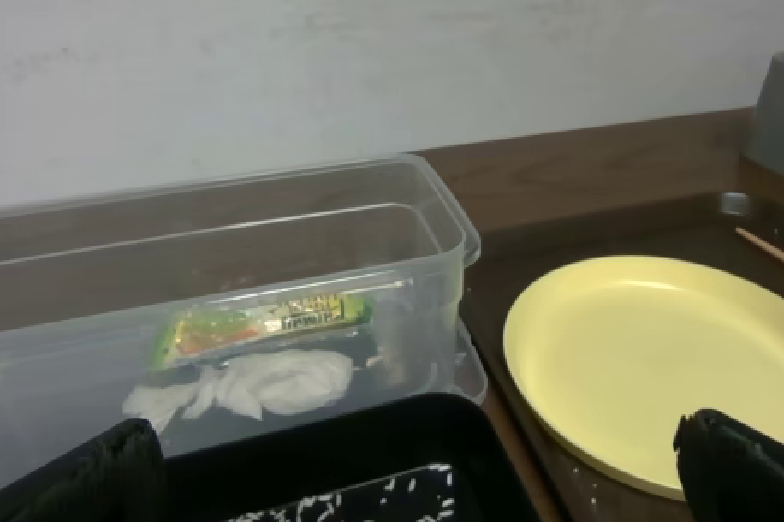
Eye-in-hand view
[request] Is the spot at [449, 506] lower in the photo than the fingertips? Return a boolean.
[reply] True
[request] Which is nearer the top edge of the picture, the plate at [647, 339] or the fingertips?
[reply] The plate at [647, 339]
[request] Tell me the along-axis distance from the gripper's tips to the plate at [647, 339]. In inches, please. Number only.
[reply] 8.4
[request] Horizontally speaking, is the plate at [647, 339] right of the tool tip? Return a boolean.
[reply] True
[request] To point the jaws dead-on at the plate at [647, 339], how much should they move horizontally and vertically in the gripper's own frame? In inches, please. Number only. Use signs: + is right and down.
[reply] [5.7, 5.1]
